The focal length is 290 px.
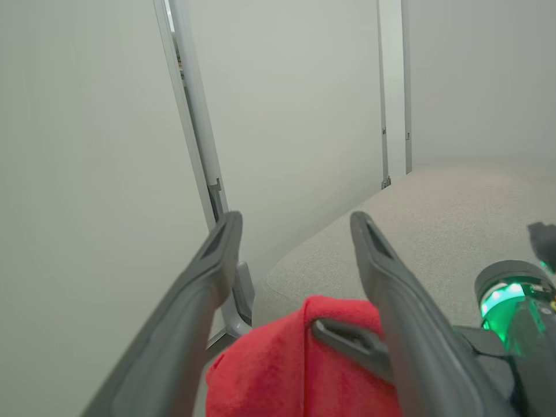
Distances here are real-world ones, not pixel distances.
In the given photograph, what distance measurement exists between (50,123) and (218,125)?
13.46 inches

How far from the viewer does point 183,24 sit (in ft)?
2.062

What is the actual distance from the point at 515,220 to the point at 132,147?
0.809 m

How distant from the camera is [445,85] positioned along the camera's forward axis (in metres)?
1.068

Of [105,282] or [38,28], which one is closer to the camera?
[38,28]

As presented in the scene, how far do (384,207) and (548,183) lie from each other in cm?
47.3

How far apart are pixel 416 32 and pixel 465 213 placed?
2.946 ft

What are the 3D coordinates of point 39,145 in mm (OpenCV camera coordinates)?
(-403, -107, 498)

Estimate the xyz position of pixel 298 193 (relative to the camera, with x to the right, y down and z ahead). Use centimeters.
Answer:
(7.5, -5.4, 100.2)

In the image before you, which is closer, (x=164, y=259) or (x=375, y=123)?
(x=164, y=259)

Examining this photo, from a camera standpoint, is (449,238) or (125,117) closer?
(449,238)

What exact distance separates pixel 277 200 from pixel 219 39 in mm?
479

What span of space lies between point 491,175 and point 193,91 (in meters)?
0.886

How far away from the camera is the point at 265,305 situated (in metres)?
0.561

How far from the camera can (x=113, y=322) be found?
2.047ft

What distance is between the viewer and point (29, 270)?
1.683 feet

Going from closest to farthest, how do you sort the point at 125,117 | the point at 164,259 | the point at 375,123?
the point at 125,117, the point at 164,259, the point at 375,123

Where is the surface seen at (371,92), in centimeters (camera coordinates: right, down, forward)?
(43.6, -54.0, 126.1)

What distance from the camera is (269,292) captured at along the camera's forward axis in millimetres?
563

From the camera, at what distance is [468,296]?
1.233ft

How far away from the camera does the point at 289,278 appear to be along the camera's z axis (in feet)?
1.790

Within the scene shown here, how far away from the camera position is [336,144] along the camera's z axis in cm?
112.2

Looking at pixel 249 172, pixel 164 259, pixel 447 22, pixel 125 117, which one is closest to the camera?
pixel 125 117
